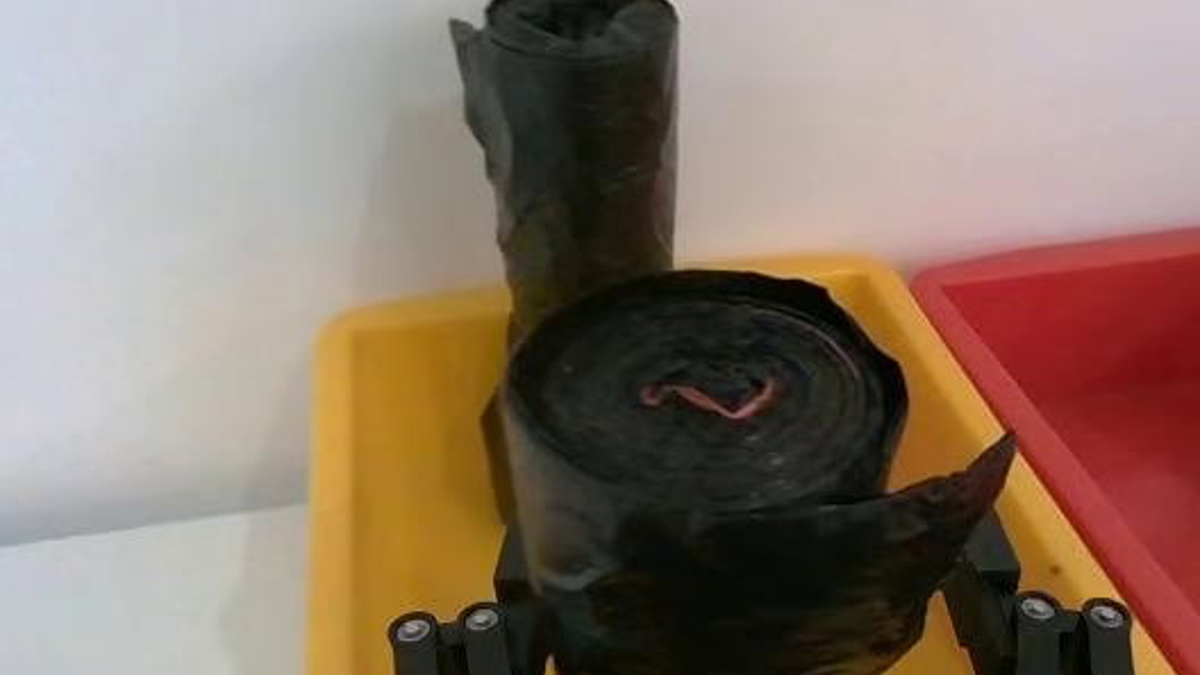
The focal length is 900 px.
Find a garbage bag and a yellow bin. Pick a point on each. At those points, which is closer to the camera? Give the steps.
Garbage bag: at (569, 71), depth ≈ 19.2 cm
Yellow bin: at (376, 542), depth ≈ 24.0 cm
Depths: 19.2 < 24.0
Closer to the camera: garbage bag
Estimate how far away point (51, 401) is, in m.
0.276
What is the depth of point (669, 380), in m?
0.128
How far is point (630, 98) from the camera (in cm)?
19.9
